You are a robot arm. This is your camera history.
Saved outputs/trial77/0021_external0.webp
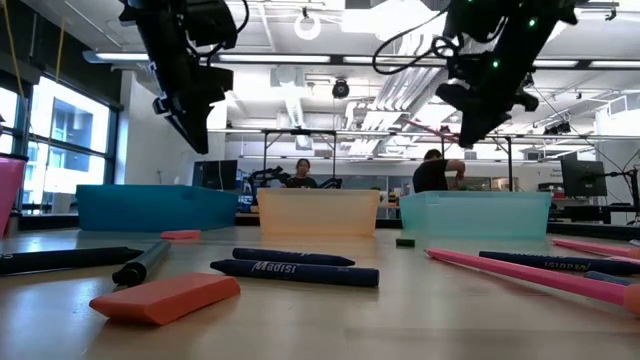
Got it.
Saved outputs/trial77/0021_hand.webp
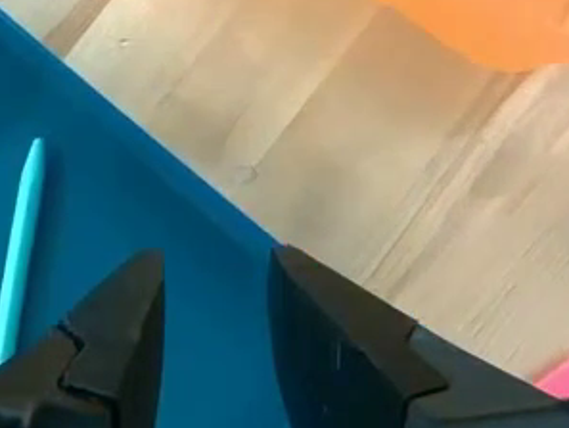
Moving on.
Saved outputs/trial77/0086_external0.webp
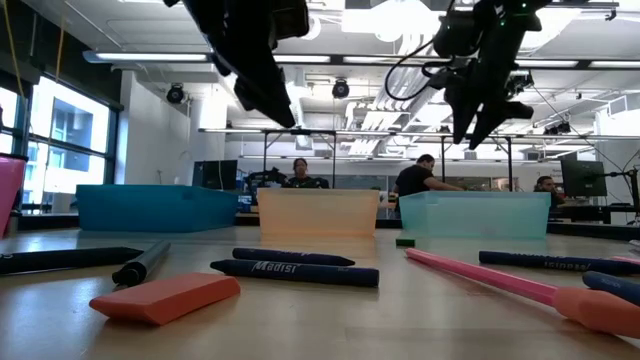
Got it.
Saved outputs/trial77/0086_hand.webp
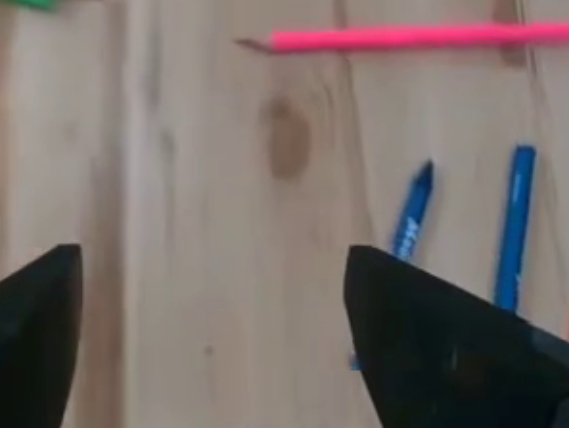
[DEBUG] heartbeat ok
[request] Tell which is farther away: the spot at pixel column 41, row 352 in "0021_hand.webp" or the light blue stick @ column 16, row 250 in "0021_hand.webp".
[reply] the light blue stick @ column 16, row 250 in "0021_hand.webp"
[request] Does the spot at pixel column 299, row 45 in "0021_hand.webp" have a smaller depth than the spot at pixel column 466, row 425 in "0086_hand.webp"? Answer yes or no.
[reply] no
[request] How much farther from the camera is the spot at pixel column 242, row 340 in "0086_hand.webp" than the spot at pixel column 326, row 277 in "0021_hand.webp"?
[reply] 0.140 m
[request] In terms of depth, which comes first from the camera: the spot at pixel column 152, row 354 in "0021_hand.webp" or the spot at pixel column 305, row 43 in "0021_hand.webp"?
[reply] the spot at pixel column 152, row 354 in "0021_hand.webp"
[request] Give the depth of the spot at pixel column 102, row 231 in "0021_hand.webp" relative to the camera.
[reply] roughly 0.234 m
